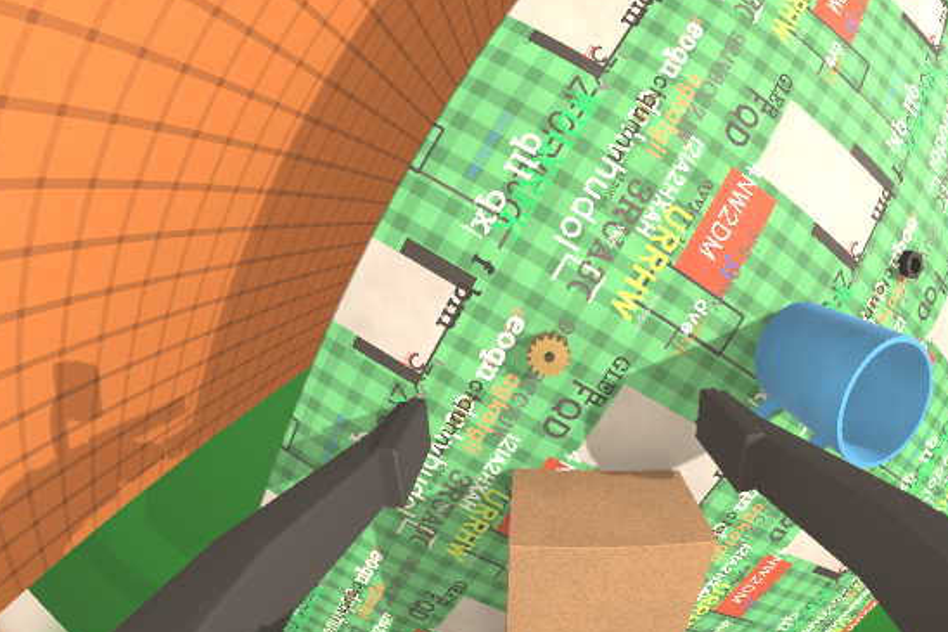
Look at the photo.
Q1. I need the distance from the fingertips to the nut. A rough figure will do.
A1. Approximately 285mm.

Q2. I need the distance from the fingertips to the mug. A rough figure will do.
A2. Approximately 142mm.

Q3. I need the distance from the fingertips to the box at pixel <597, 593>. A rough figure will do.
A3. Approximately 130mm.

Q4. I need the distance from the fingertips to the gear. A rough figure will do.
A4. Approximately 102mm.

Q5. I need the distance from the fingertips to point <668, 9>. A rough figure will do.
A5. Approximately 247mm.

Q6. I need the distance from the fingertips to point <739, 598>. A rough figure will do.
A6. Approximately 316mm.

